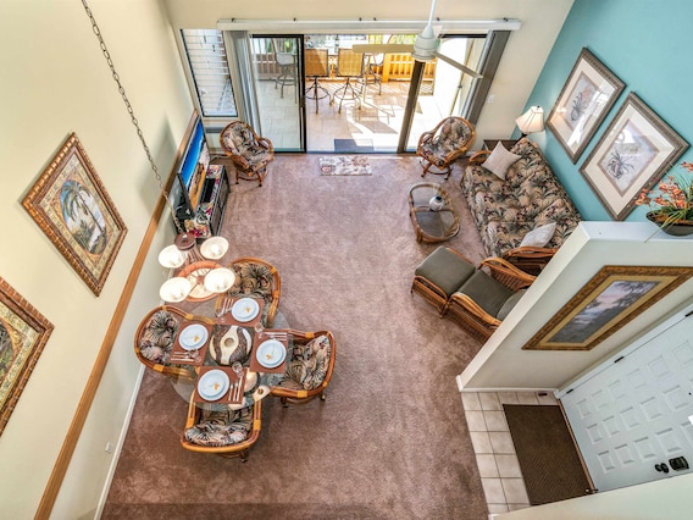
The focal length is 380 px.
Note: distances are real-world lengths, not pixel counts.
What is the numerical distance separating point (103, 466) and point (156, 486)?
1.63 feet

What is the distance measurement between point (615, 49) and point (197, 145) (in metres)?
5.22

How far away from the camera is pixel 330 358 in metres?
3.46

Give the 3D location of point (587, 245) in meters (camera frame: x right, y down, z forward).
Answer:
(1.41, -0.08, 2.26)

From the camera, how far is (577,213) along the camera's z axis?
4839 millimetres

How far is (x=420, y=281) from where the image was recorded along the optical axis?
4.60 metres

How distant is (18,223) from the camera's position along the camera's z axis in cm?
242

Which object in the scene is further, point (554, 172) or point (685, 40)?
point (554, 172)

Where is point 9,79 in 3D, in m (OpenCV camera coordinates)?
(-2.13, -1.13, 2.35)

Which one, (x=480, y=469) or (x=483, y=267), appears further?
(x=483, y=267)

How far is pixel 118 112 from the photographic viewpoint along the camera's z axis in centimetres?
362

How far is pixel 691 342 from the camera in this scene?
2.76 meters

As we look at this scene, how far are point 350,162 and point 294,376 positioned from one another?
3961 millimetres

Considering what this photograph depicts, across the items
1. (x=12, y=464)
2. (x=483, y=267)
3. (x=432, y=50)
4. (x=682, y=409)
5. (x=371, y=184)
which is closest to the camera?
(x=12, y=464)

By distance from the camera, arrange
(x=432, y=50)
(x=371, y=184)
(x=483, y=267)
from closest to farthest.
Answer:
(x=432, y=50) < (x=483, y=267) < (x=371, y=184)

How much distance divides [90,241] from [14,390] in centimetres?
126

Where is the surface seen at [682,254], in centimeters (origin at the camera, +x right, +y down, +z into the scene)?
(207, -3, 241)

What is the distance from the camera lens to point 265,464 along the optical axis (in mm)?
3571

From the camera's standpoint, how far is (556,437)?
385 cm

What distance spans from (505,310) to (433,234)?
1.69 meters

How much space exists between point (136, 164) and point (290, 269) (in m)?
2.15

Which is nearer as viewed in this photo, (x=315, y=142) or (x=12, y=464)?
(x=12, y=464)

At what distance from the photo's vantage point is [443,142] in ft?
20.2
